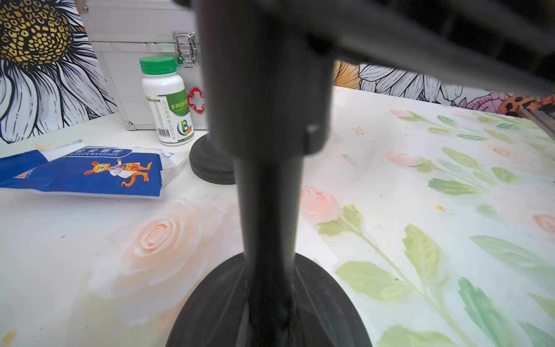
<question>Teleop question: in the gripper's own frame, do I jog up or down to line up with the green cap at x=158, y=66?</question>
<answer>up</answer>
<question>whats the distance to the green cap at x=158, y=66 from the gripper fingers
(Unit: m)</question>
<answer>~0.267 m</answer>
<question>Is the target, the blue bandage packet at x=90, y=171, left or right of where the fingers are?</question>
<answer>left</answer>
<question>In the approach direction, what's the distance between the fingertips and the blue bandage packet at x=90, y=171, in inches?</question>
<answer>~4.1 in</answer>
